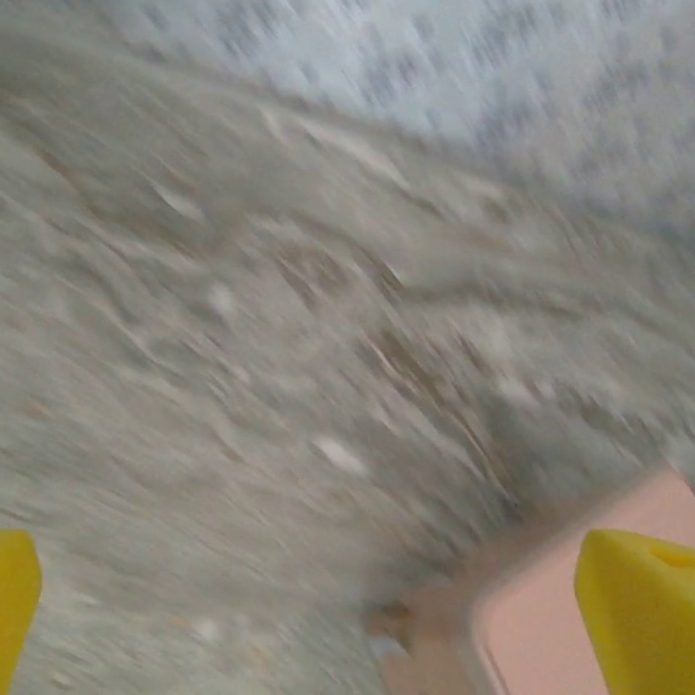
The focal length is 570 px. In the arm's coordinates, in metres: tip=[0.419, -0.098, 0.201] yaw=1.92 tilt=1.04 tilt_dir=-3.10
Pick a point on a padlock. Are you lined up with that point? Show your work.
Padlock: pixel (387, 646)
Spot straight below the gripper: (96, 619)
Offset right in the image ≈ 0.137 m
Offset up in the image ≈ -0.007 m
Image right, in the arm's axes = (cos(yaw), sin(yaw)) = (cos(1.92), sin(1.92)) = (-0.342, 0.940)
Image up, in the arm's axes = (-sin(yaw), cos(yaw)) = (-0.940, -0.342)
Move = offset right × image right + offset up × image up = 0.137 × (-0.342, 0.940) + (-0.007) × (-0.940, -0.342) = (-0.040, 0.131) m
New position = tip + move = (0.419, -0.098) + (-0.040, 0.131) = (0.379, 0.033) m
Distance to move = √((-0.040)² + 0.131²) = 0.137 m
Lined up (within 0.02 m)? 0.137 ≥ 0.02, so no
